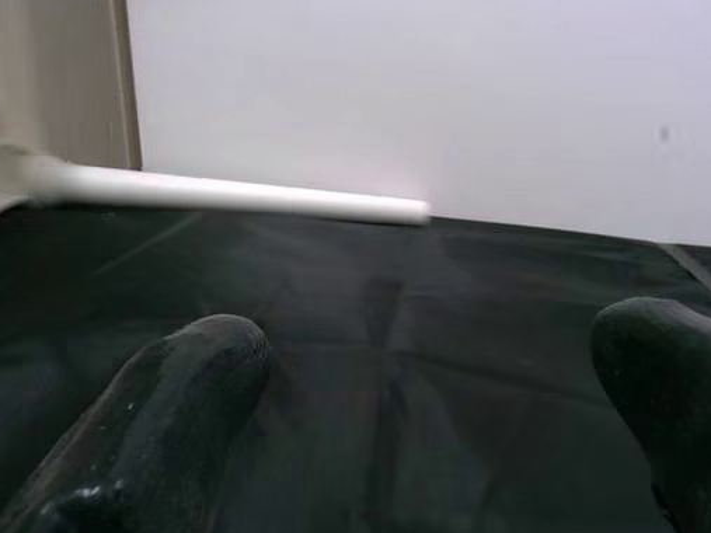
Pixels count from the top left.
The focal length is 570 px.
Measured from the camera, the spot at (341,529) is 22.6 cm away.
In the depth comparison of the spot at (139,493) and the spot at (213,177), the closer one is the spot at (139,493).
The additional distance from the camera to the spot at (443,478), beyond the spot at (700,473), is 19.1 cm.
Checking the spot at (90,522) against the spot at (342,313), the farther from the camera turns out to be the spot at (342,313).
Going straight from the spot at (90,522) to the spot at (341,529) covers 18.6 cm.
